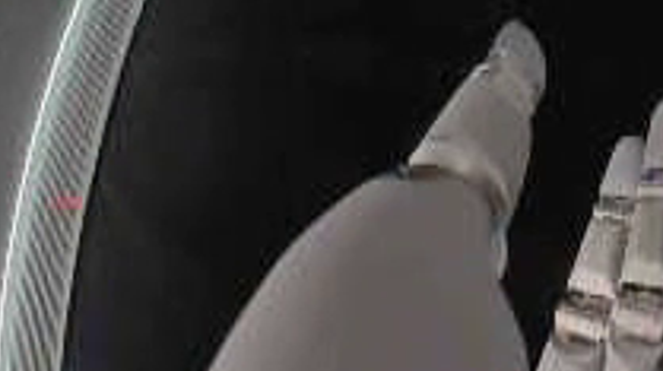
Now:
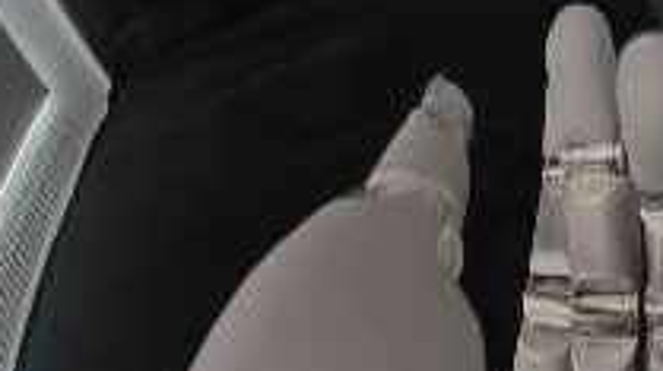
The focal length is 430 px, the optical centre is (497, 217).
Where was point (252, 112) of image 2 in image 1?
out of view
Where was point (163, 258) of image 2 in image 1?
[240, 34]
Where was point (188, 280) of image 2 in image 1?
[264, 52]
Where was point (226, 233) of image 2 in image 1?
[301, 8]
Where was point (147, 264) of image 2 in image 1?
[225, 41]
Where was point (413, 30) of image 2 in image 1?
out of view
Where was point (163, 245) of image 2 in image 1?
[240, 22]
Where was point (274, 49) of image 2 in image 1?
out of view
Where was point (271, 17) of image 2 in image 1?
out of view
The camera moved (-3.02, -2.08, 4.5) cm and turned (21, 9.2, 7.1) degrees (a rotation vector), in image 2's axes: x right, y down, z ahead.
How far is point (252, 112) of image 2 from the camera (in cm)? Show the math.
Same point in image 1: out of view, so can't triangulate
Depth by eye ~ 107.7 cm
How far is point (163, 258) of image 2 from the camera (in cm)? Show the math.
Same point in image 1: (240, 34)
Lens distortion: too large to triangulate
Depth by eye ~ 84.6 cm
